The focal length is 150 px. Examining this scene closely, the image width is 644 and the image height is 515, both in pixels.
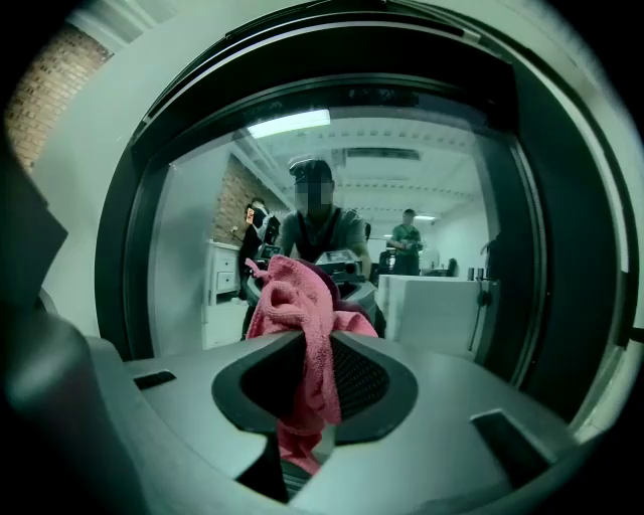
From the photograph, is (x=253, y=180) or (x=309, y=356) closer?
(x=309, y=356)

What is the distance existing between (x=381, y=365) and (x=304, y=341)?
60 millimetres

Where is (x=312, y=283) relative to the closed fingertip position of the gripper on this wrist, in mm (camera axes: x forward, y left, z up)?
(16, -1, 31)

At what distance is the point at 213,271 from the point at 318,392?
1890mm

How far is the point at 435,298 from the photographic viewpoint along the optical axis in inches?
27.24

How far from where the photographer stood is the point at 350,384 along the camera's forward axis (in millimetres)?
78

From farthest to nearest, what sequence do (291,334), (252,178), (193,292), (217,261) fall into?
(252,178) → (217,261) → (193,292) → (291,334)

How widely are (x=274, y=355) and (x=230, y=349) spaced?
0.023m

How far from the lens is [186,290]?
0.502 metres

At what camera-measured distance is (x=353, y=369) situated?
0.248ft

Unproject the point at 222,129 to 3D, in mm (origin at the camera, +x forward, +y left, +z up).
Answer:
(241, 213, 280)

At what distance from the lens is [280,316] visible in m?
0.107

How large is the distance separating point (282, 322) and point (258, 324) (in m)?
0.027

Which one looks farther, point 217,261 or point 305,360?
point 217,261

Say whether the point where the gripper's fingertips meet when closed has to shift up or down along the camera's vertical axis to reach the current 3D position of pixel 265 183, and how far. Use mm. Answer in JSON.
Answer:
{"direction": "up", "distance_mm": 1671}

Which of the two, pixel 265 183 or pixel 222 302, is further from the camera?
pixel 265 183

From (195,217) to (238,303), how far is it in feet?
5.078

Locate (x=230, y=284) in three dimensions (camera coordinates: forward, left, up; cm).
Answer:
(179.1, 115.2, -35.8)

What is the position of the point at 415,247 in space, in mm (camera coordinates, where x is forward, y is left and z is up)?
(1983, -1365, 124)

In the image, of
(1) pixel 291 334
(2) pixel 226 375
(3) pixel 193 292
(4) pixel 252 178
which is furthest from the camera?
(4) pixel 252 178

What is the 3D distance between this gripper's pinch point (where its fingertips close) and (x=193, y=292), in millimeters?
699

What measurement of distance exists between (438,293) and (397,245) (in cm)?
154.3

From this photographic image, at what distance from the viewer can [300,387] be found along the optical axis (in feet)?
0.305

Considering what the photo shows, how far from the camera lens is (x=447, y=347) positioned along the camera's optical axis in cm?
64.2

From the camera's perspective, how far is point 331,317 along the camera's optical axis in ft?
0.353

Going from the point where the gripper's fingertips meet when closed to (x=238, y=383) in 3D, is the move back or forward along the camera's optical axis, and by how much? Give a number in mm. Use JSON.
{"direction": "back", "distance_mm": 64}

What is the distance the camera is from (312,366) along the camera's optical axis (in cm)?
9.6
